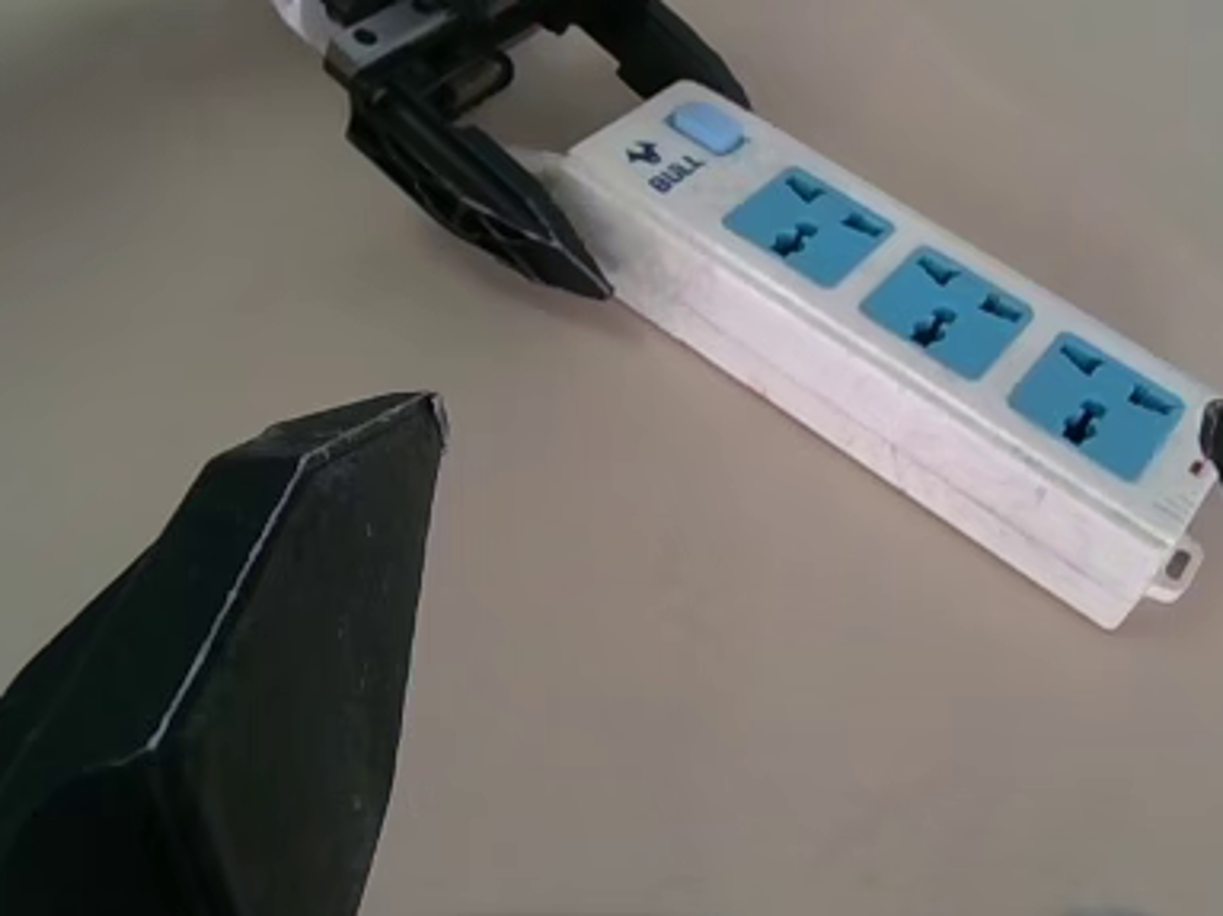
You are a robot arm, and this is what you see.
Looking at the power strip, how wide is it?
Approx. 2.4 inches
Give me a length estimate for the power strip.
Approx. 6.8 inches
